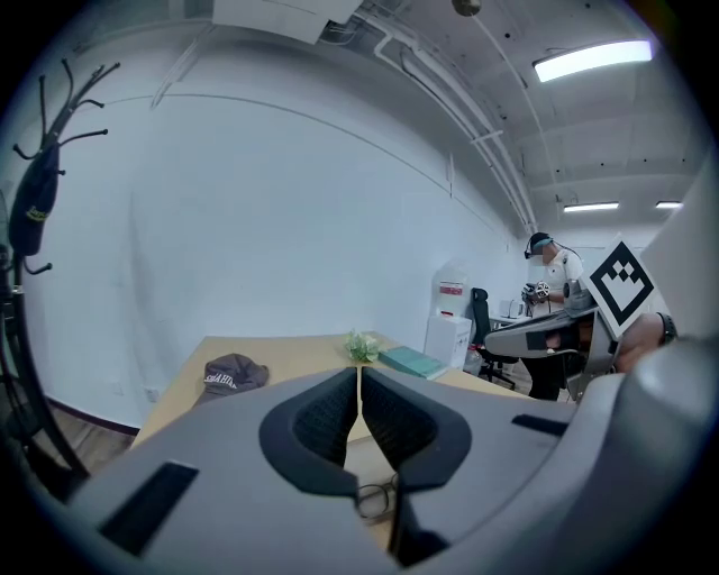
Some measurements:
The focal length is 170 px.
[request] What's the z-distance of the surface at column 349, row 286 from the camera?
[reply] 1.18m.
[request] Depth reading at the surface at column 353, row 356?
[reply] 0.74m.
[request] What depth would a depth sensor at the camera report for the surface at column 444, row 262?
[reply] 1.80m.
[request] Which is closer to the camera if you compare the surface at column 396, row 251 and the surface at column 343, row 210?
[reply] The surface at column 343, row 210.
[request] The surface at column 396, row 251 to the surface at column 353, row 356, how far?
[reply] 0.95m.
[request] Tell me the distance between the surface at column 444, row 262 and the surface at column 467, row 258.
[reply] 0.64m.
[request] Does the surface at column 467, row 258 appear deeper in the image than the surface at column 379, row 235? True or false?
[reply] True.
